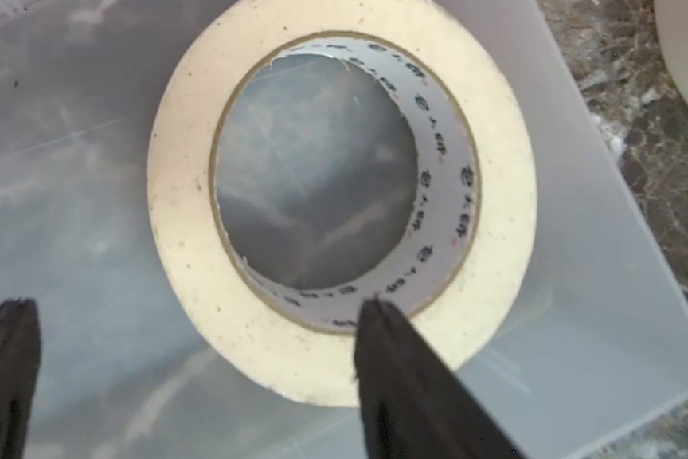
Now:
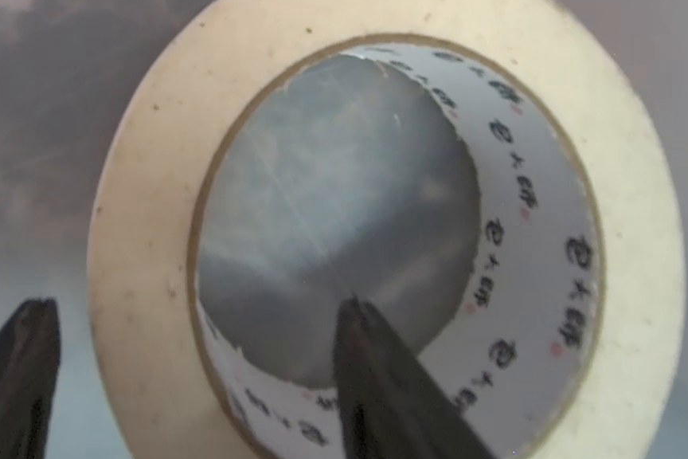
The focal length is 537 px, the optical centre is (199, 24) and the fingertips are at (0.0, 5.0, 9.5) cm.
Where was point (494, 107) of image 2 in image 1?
[414, 84]
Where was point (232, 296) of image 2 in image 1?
[239, 223]
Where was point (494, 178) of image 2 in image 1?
[423, 139]
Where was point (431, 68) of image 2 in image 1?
[372, 59]
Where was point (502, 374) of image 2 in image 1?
[422, 266]
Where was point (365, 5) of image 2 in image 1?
[321, 13]
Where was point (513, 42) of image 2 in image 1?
[417, 37]
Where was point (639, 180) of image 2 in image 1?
[504, 127]
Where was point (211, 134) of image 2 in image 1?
[222, 92]
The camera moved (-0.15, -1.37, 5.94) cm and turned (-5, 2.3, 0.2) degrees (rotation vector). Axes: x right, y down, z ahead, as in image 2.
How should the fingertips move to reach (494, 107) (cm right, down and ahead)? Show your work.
In image 1: (414, 84)
Lens distortion: small
Without the rotation = (414, 84) rotated by (5, -2.3, -0.2) degrees = (388, 36)
Disparity in x = 388 - 494 = -106 px
Pixels from centre = 388 - 199 = 189 px
Depth = (focal length * move right - pixels from centre * move ahead) / disparity = (537 * (-0.15) - 189 * 5.94) / (-106) = (-80.55 - 1122.66) / (-106) = -1203.21 / (-106) = 11.4 cm
Right of the camera = (x - centre x) * depth / focal length = (494 - 199) * 11.4 / 537 = 6.3 cm
Down from the camera = (y - centre y) * depth / focal length = (107 - 24) * 11.4 / 537 = 1.8 cm
Offset = (right, down, depth) - fingertips = (6.3, 1.8, 11.4) - (0.0, 5.0, 9.5) = (6.3, -3.2, 1.9) cm
Between the fingers? no
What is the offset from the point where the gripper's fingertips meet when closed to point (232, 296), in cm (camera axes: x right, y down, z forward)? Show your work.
In image 1: (239, 223)
Lens distortion: small
Without the rotation = (239, 223) rotated by (5, -2.3, -0.2) degrees = (217, 171)
Disparity in y = 171 - 296 = -125 px
Pixels from centre = 171 - 24 = 147 px
Depth = (focal length * move down - pixels from centre * move ahead) / disparity = (537 * (-1.37) - 147 * 5.94) / (-125) = (-735.69 - 873.18) / (-125) = -1608.87 / (-125) = 12.9 cm
Right of the camera: about 0.8 cm
Down from the camera: about 6.1 cm
Offset = (right, down, depth) - fingertips = (0.8, 6.1, 12.9) - (0.0, 5.0, 9.5) = (0.8, 1.1, 3.4) cm
Between the fingers? no
